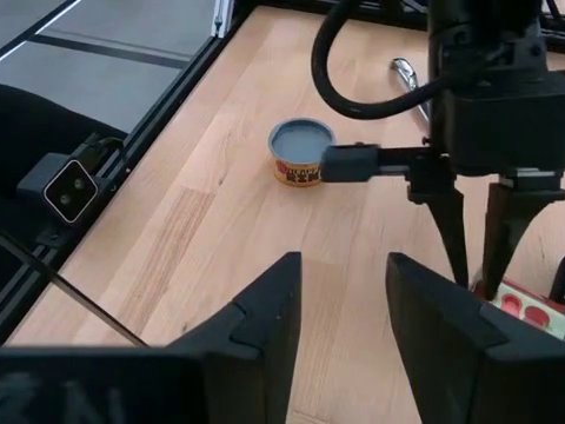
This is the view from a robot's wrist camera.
The z-distance from the camera to the surface at [537, 184] is 19.4 cm.
A straight line from the surface at [537, 184] to the surface at [424, 209] would be 16.0 cm long.
Along the camera's viewing axis, the surface at [424, 209] is 35.3 cm out.
In camera coordinates, the surface at [33, 278] has a depth of 32.6 cm.
The surface at [340, 366] sits 27.4 cm from the camera.
Measured from the camera, the surface at [305, 133] is 37.9 cm away.
The distance between the lens and the surface at [532, 242] is 32.8 cm.
The surface at [178, 94] is at a depth of 46.7 cm.
